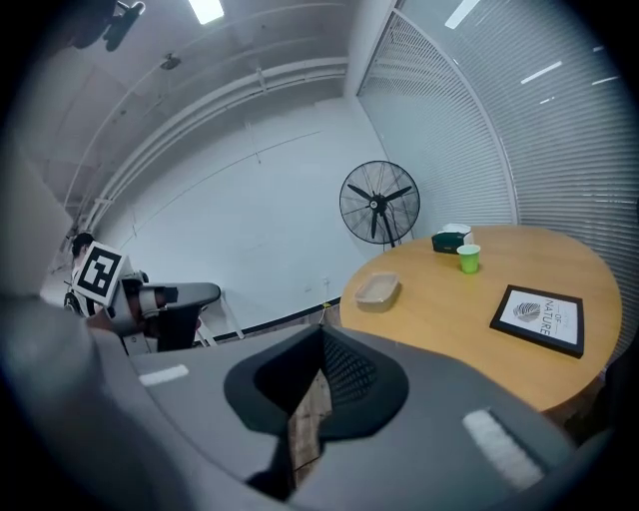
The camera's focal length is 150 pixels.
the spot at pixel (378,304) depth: 391 mm
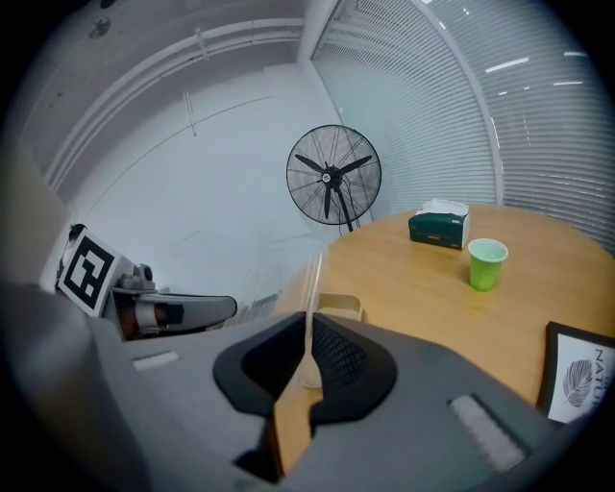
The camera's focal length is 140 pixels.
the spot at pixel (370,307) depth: 258 mm
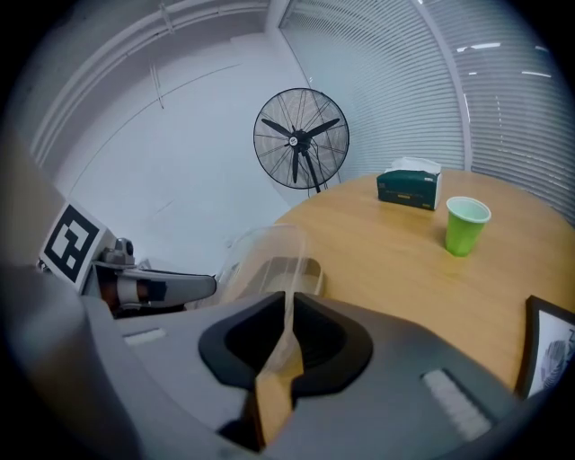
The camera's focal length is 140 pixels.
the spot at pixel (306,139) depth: 904 mm
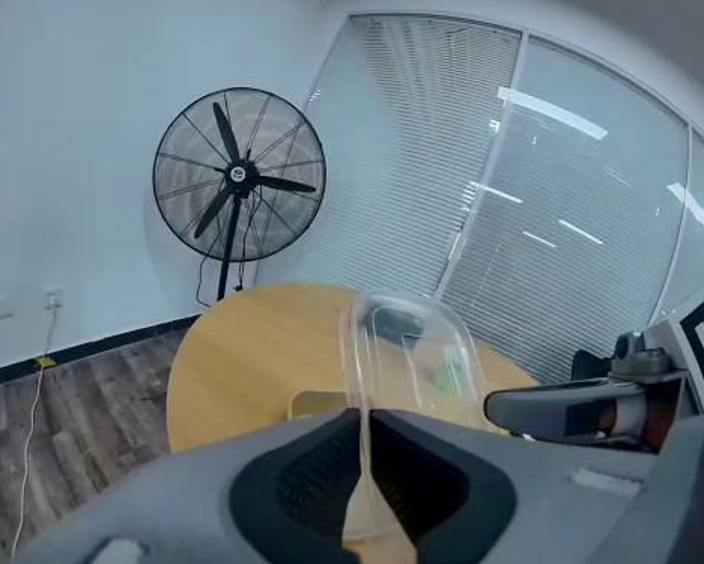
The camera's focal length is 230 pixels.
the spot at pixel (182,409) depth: 197 mm
